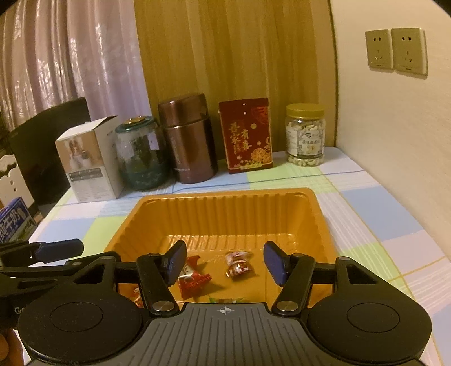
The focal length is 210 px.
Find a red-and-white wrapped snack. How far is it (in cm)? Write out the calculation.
Pixel: (236, 261)
Opposite edges: (227, 265), (250, 264)
Size in the image = √((250 − 227)² + (265 − 264)²) = 23 px
Actual size ≈ 2.9 cm
Distance = focal length × actual size ÷ size in the image = 210 × 2.9 ÷ 23 = 26.5 cm
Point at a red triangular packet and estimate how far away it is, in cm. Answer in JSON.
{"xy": [193, 277], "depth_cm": 22.4}
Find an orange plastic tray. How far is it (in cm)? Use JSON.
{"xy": [225, 194], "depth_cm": 30.3}
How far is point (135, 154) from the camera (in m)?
0.43
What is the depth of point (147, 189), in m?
0.48
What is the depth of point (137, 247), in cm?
27.9
